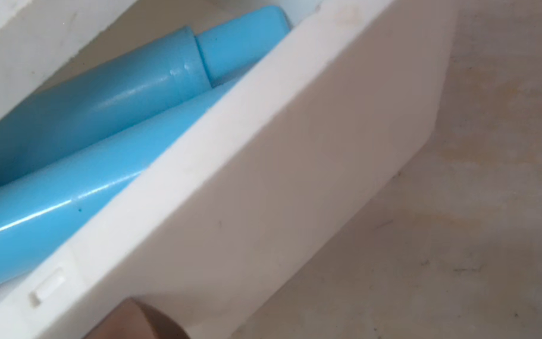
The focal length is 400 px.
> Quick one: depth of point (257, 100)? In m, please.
0.092 m
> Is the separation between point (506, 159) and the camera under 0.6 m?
yes
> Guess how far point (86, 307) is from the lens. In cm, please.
7.8 cm
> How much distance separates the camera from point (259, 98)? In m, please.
0.092 m
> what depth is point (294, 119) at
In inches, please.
3.8 in
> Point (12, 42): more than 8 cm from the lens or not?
yes
